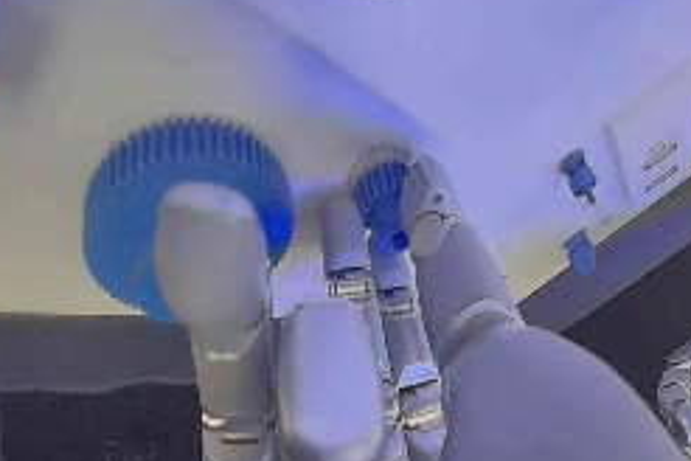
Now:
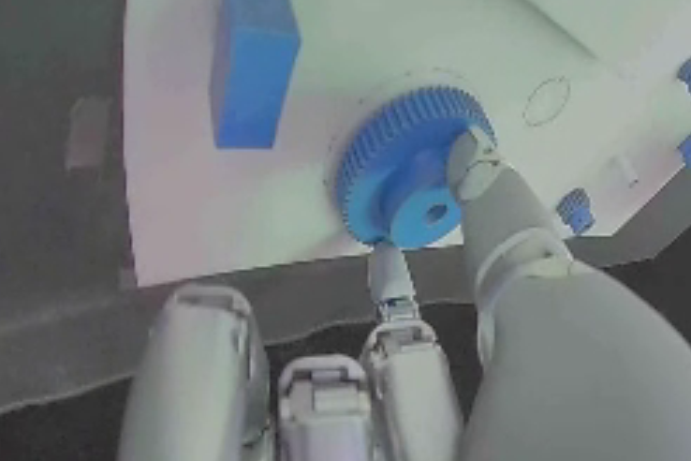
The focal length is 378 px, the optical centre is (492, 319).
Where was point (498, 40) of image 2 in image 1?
[290, 92]
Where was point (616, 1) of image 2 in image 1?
[450, 60]
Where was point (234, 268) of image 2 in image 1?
[3, 313]
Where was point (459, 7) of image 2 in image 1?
[225, 41]
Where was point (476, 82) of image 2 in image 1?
[264, 142]
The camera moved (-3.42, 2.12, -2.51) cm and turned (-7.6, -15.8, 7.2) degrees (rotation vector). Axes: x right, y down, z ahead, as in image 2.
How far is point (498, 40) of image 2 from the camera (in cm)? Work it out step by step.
Match in image 1: (290, 92)
Lens distortion: too large to triangulate
Estimated depth ≈ 10.7 cm
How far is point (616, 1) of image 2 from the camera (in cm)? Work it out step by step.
Match in image 1: (450, 60)
Lens distortion: too large to triangulate
Estimated depth ≈ 10.0 cm
